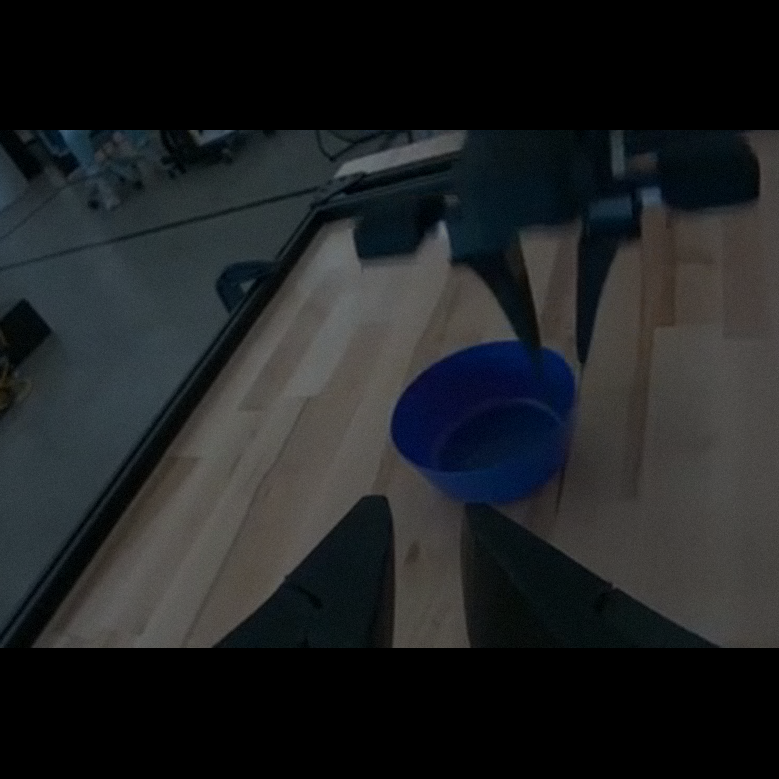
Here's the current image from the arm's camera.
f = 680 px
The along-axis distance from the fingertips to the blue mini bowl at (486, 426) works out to 33.6 cm.
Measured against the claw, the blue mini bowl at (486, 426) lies right.
